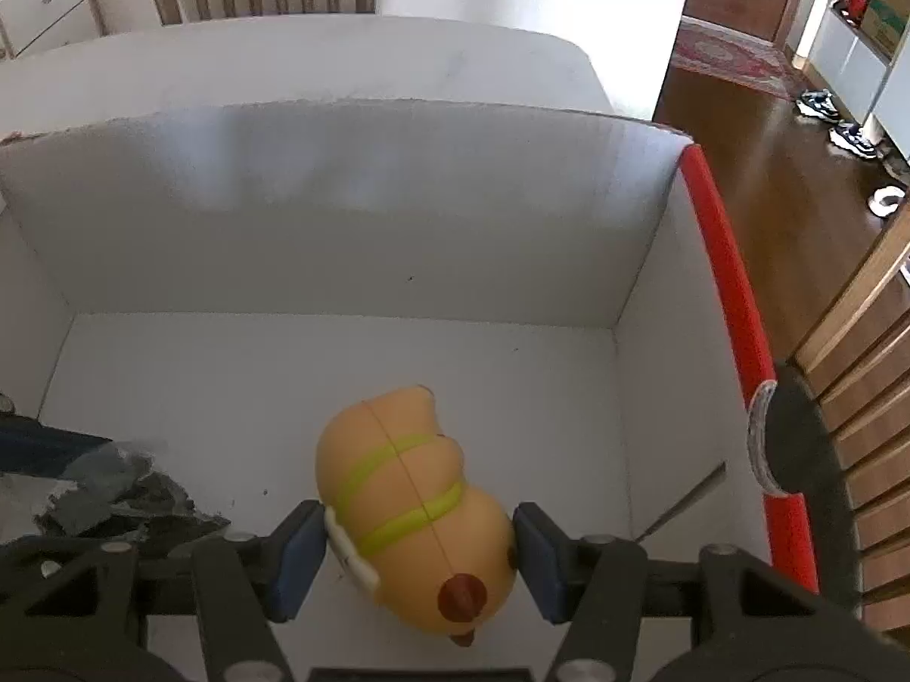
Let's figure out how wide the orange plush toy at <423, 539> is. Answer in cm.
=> about 3.8 cm
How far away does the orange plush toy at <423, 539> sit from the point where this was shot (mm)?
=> about 128 mm
